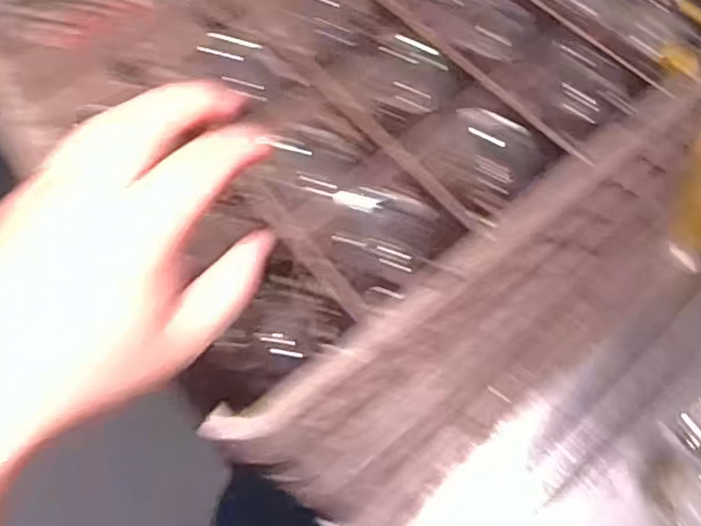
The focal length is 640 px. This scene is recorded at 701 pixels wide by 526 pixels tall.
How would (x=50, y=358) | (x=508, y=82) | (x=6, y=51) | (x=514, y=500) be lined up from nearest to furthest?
(x=50, y=358)
(x=508, y=82)
(x=6, y=51)
(x=514, y=500)

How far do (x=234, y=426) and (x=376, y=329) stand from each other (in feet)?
0.306

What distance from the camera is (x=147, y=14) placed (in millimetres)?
667

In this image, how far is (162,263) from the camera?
27.3 cm

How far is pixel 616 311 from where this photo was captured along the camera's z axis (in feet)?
2.274

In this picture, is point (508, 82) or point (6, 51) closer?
point (508, 82)

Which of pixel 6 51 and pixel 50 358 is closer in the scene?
pixel 50 358

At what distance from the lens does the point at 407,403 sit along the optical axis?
499 mm

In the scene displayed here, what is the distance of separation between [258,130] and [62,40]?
27.6 centimetres

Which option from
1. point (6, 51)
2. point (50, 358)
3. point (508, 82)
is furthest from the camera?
point (6, 51)

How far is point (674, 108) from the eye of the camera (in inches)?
16.87

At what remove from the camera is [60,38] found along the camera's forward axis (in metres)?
0.633

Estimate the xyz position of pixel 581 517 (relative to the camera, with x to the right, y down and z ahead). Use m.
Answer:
(0.317, 0.339, 0.861)

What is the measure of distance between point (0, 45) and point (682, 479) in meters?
0.948

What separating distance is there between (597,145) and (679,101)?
0.072 meters

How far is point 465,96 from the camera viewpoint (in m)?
0.480

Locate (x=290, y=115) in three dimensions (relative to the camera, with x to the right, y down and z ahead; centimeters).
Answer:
(-3.9, -11.0, 48.2)

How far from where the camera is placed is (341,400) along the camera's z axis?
41.2 cm

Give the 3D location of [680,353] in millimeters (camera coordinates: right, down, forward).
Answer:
(419, 114, 762)

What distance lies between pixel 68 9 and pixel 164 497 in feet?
4.037

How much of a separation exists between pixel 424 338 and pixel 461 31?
25.0 cm

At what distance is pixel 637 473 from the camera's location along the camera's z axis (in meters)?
0.873
